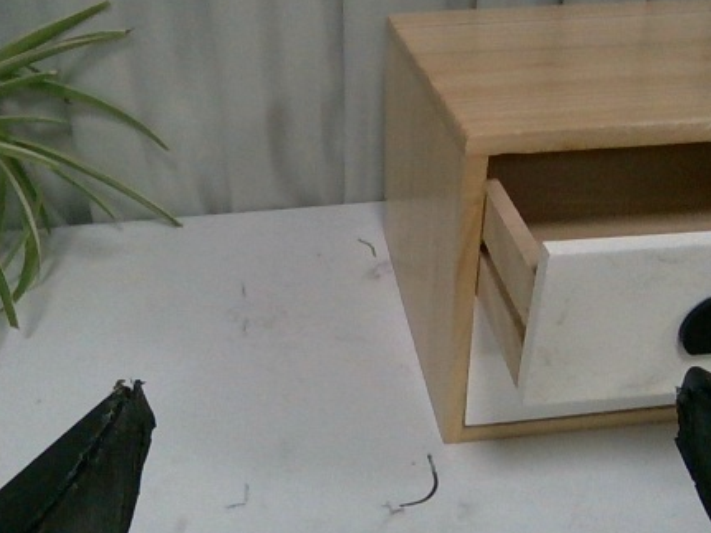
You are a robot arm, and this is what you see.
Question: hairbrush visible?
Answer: no

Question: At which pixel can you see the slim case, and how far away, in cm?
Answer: This image doesn't seem to have a slim case in it.

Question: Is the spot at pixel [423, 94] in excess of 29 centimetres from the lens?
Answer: yes

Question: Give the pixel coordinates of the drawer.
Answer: [630, 312]

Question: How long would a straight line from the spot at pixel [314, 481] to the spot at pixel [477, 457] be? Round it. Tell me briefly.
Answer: The distance from the spot at pixel [314, 481] to the spot at pixel [477, 457] is 10 centimetres.

